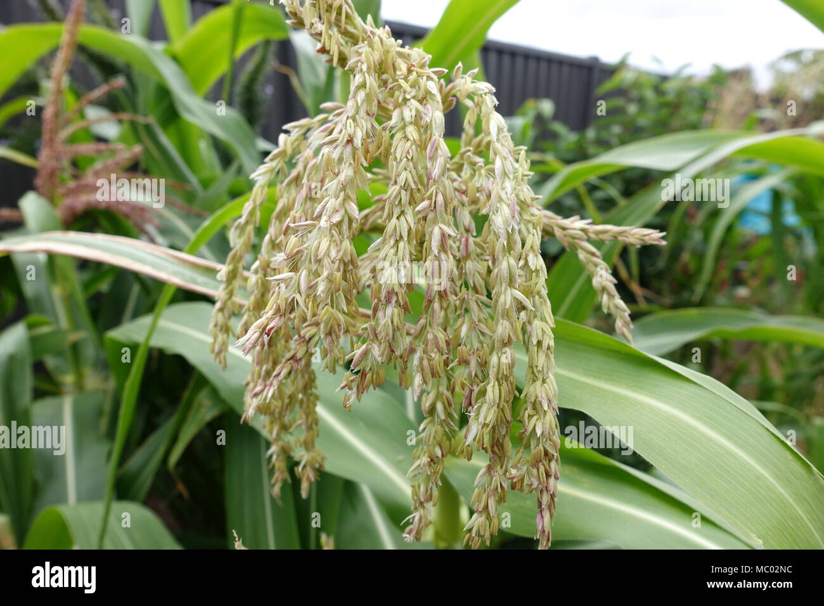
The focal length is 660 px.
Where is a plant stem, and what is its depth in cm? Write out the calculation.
Location: (447, 518)
Edge pixels: (444, 477), (448, 548)
Apparent size = sqrt((448 - 444)^2 + (548 - 477)^2) = 71 px
Real size: about 4.2 cm
Depth = focal length * real size / apparent size = 660 * 4.2 / 71 = 39.0 cm
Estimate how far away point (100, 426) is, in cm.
58.8
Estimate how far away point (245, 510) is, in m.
0.476
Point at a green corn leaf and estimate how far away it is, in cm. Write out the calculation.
Location: (87, 528)
Edge pixels: (32, 527), (173, 537)
Apparent size = sqrt((173 - 32)^2 + (537 - 527)^2) = 141 px
Real size: about 9.9 cm
Depth = focal length * real size / apparent size = 660 * 9.9 / 141 = 46.3 cm
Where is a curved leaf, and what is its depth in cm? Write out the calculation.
Location: (609, 507)
Edge pixels: (445, 472), (747, 547)
Apparent size = sqrt((747 - 445)^2 + (547 - 472)^2) = 311 px
Real size: about 16.1 cm
Depth = focal length * real size / apparent size = 660 * 16.1 / 311 = 34.2 cm
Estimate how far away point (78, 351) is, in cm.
63.4
